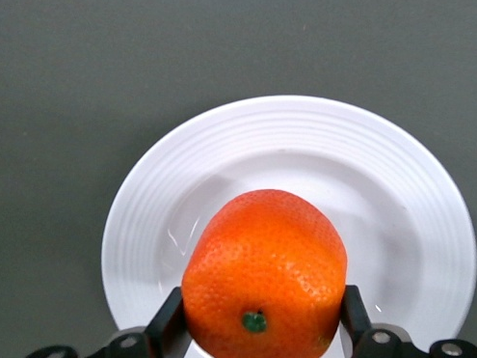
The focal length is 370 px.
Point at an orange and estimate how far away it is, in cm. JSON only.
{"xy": [264, 275], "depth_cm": 13.0}
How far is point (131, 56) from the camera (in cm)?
21.6
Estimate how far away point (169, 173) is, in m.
0.204
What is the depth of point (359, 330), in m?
0.122
